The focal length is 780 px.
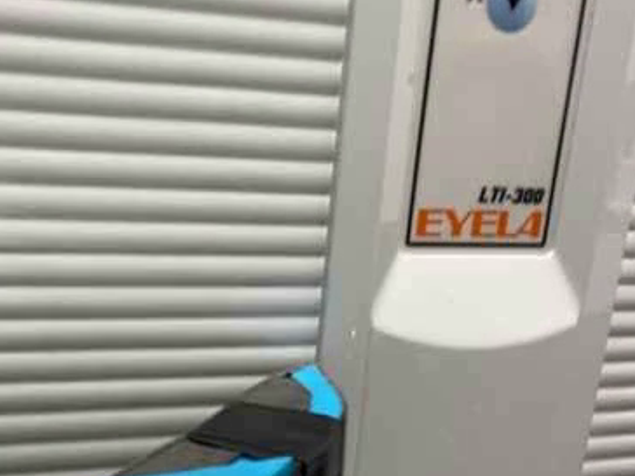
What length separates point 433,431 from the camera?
0.675 feet

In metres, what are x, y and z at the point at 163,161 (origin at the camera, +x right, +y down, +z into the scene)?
(-0.033, -0.017, 0.169)

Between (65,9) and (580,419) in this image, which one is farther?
(580,419)

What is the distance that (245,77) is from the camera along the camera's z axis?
0.17 metres

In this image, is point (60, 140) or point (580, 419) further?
point (580, 419)

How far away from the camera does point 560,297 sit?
0.21 metres

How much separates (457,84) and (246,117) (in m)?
0.05

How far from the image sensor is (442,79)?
0.19 meters

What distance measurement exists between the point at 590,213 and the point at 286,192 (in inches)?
3.22

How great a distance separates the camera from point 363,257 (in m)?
0.19

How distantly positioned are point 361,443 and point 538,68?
3.99 inches

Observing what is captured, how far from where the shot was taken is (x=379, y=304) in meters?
0.20

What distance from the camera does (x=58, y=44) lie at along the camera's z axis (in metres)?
0.16

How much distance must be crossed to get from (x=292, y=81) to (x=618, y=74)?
0.278 feet

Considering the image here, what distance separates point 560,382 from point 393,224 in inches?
2.68

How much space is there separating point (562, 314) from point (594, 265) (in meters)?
0.01

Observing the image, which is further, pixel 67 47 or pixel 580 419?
pixel 580 419

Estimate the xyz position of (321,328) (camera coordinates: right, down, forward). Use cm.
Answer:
(0.1, 2.2, 19.0)

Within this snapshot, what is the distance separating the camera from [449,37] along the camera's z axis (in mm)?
191

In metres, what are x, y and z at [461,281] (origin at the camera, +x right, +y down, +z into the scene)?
(0.036, 0.011, 0.203)

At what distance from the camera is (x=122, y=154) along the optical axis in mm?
167
